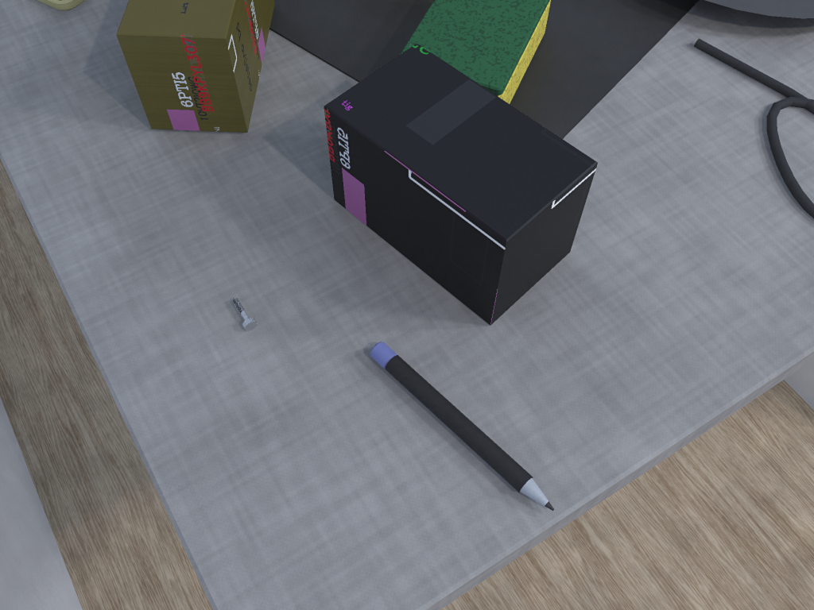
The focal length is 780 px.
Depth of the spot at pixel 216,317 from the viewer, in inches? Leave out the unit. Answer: 16.5
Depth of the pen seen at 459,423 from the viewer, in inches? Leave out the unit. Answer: 14.8
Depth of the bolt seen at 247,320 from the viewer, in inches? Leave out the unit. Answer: 16.1
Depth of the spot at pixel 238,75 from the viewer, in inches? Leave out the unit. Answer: 18.0
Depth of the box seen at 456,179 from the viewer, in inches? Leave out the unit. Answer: 14.7
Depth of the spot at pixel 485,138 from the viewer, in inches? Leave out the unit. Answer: 15.2
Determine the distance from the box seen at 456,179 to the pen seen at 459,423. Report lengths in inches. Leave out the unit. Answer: 4.6
